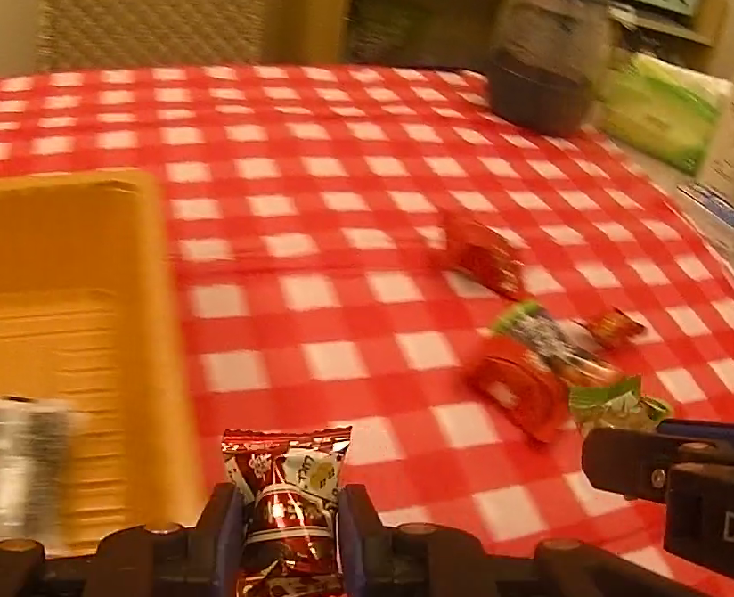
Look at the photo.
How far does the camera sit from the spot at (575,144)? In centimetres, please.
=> The spot at (575,144) sits about 67.1 cm away.
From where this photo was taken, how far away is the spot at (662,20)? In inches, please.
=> About 51.2 in from the camera.
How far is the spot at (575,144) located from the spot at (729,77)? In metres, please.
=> They're about 0.932 m apart.
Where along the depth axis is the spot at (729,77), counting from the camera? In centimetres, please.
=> Approximately 129.0 cm.
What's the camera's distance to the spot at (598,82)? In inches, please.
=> Depth: 25.6 in.
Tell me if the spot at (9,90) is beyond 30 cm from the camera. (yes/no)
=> yes
